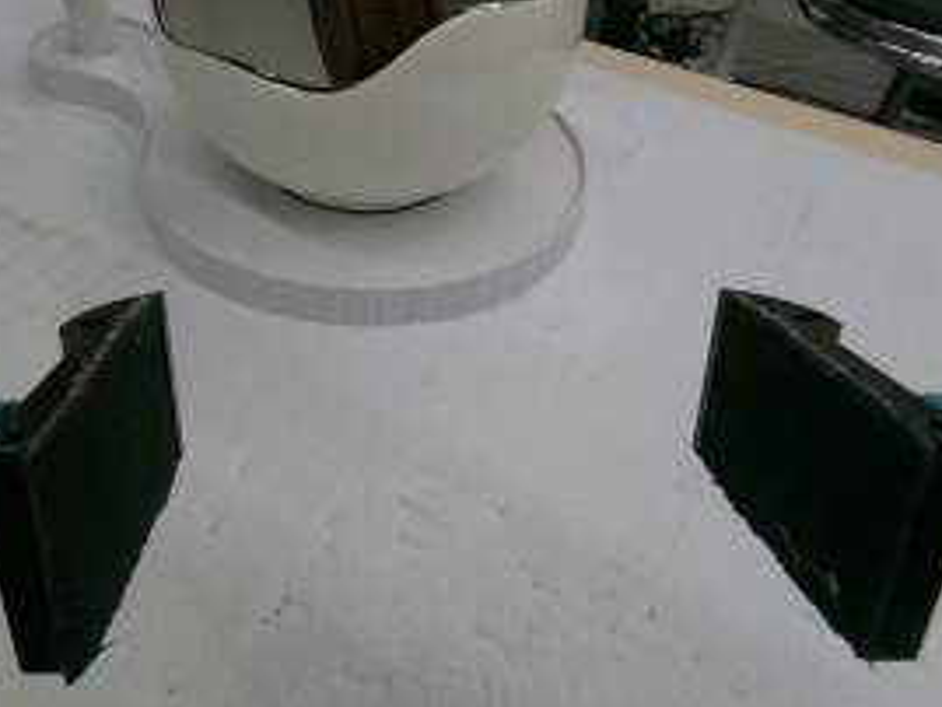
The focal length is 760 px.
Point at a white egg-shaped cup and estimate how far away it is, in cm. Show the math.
Location: (369, 145)
Edge pixels: (209, 135), (567, 69)
Size in the image = sqrt((567 - 209)^2 + (135 - 69)^2) = 364 px
Real size: about 11.0 cm
Depth = focal length * real size / size in the image = 760 * 11.0 / 364 = 23.0 cm
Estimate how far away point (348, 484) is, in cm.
19.7
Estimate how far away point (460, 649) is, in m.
0.168
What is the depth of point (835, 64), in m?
1.855
